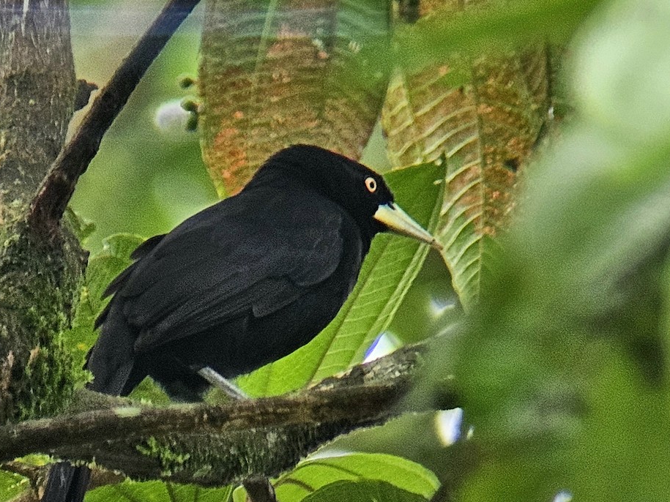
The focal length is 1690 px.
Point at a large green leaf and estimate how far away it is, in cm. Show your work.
Pixel: (366, 293)
Edges: (278, 394), (443, 165)
Apparent size = √((443 − 278)² + (394 − 165)²) = 282 px
Physical size ≈ 12.5 cm
Depth = focal length × physical size / apparent size = 1690 × 12.5 / 282 = 74.9 cm
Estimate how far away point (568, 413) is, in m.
0.357
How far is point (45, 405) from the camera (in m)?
0.594
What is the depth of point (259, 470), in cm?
63.7
